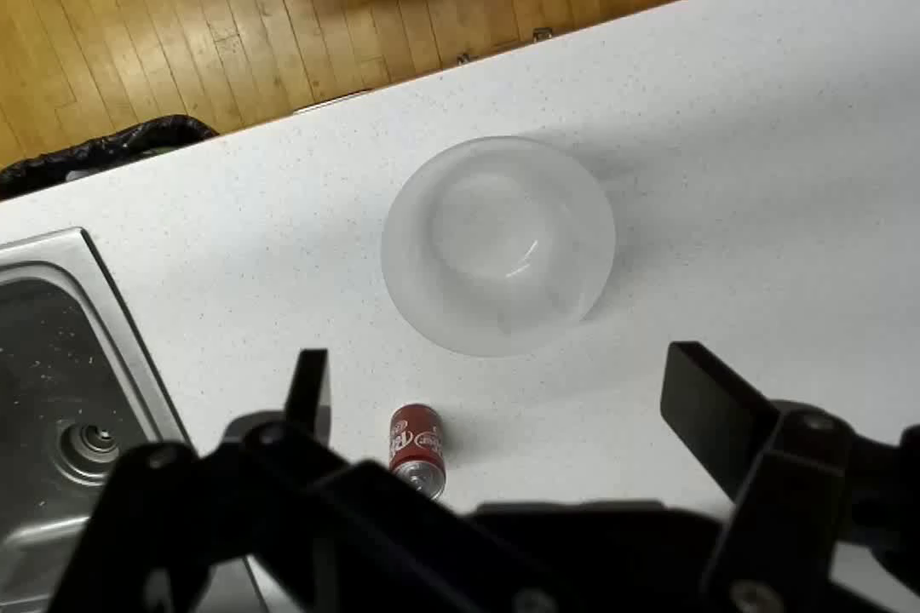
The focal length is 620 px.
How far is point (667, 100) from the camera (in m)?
0.563
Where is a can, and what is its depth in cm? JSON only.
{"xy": [416, 434], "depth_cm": 63.8}
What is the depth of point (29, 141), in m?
1.440
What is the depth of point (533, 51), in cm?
55.0
